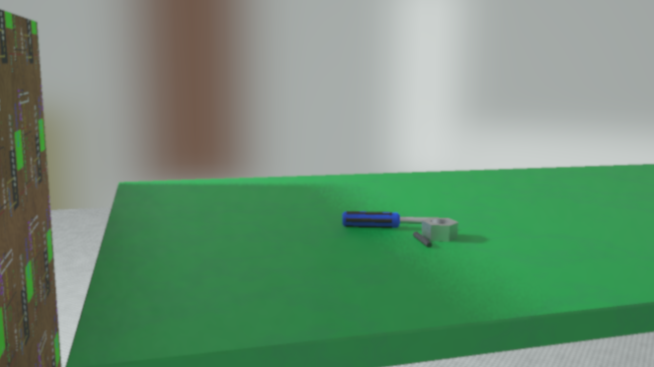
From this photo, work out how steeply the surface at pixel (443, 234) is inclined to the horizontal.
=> 90 deg
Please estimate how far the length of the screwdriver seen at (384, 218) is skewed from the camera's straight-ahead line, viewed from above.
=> 87 deg
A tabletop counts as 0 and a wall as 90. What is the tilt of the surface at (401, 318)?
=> 0 deg
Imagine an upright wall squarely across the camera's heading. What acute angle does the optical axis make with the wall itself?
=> 79 deg
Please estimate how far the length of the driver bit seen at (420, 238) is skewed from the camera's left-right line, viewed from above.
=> 79 deg
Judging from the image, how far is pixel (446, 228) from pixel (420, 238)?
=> 1.3 in
